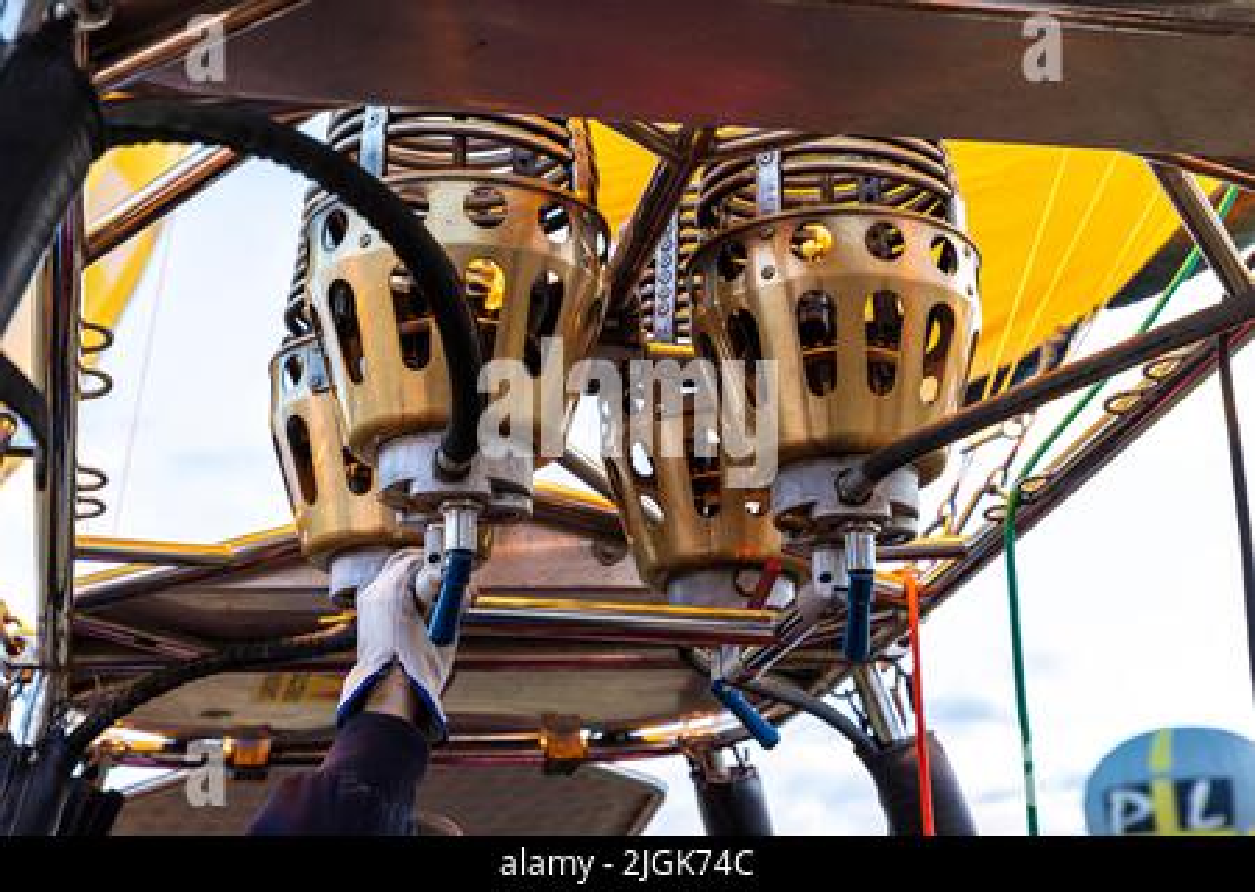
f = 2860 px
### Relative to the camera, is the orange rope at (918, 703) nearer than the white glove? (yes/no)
no

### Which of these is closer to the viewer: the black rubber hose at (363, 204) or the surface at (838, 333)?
black rubber hose at (363, 204)

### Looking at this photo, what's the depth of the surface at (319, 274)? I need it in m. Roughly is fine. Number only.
3.7

